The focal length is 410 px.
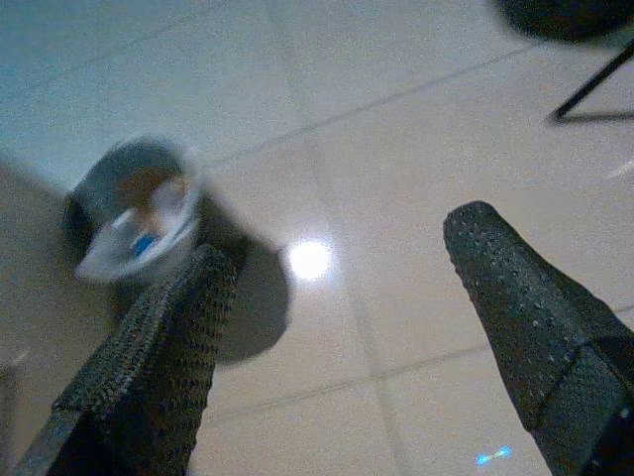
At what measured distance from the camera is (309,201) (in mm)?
885

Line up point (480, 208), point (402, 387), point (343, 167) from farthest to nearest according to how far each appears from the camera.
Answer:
point (343, 167)
point (402, 387)
point (480, 208)

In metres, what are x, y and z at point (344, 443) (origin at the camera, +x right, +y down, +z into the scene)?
(0.041, 0.360, 0.701)

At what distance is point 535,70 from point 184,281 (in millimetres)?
987

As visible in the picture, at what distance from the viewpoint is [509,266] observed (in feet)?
0.24

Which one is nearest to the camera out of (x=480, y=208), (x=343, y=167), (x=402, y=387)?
(x=480, y=208)

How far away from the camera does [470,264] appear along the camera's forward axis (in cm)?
9.0

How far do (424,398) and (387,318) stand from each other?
149mm

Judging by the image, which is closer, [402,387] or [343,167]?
[402,387]

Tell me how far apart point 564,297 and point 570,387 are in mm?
14

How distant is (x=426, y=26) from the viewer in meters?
0.95

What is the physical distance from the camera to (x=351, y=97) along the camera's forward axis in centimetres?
94.2

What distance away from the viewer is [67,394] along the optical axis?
6.1cm

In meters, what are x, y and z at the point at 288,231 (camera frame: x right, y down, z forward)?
(-0.069, -0.012, 0.874)

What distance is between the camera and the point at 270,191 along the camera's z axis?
918mm

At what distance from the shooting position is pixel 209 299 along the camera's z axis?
85mm

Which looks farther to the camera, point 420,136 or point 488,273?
point 420,136

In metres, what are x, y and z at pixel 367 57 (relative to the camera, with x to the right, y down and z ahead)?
(0.111, -0.431, 0.968)

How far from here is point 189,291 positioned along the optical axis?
0.258 ft

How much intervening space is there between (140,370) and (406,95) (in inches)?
36.85

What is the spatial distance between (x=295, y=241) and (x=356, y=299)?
0.18 metres

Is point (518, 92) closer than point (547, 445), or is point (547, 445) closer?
point (547, 445)
